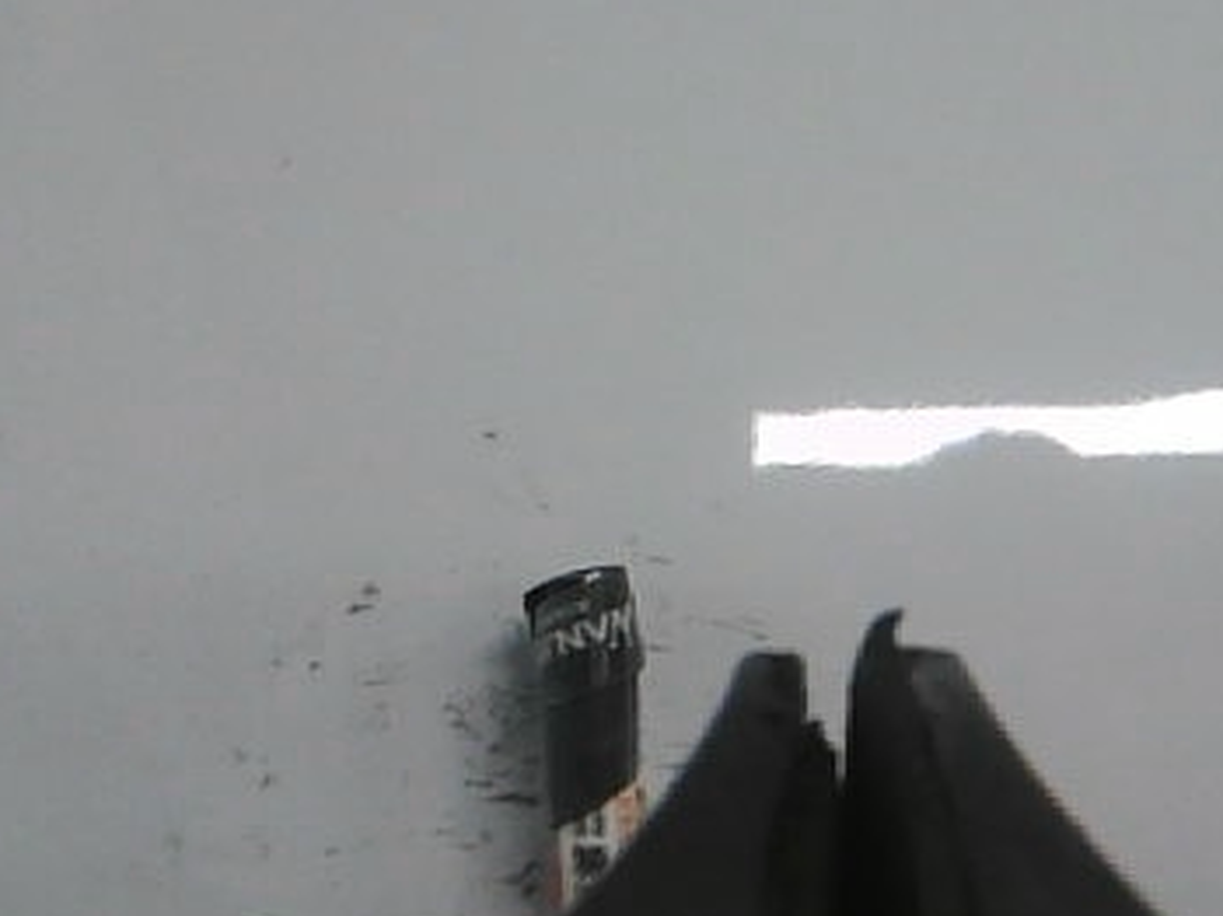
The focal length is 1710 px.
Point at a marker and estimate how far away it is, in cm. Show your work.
Position in the image: (588, 645)
Opposite edges: (546, 741), (636, 734)
Apparent size = √((636 - 546)² + (741 - 734)²) = 90 px
True size ≈ 1.7 cm
Distance = focal length · true size / apparent size = 1710 · 1.7 / 90 = 32.3 cm
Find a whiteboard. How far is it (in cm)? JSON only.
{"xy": [354, 92], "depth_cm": 35.5}
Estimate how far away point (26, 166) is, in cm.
34.5
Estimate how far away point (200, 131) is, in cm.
35.0
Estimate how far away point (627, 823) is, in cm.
32.7
